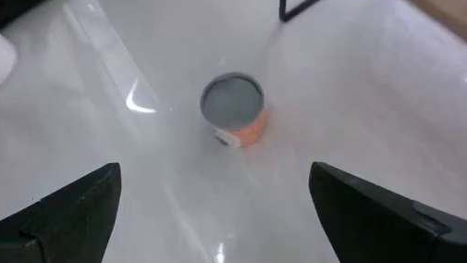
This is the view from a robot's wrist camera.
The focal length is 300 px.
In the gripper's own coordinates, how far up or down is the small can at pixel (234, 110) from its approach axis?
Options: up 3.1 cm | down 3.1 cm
down 3.1 cm
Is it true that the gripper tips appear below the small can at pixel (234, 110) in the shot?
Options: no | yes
yes
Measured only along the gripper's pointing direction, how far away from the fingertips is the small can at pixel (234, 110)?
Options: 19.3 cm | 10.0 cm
19.3 cm
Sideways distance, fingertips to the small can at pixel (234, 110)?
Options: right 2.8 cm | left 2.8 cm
right 2.8 cm
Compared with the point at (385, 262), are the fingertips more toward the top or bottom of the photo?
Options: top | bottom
top
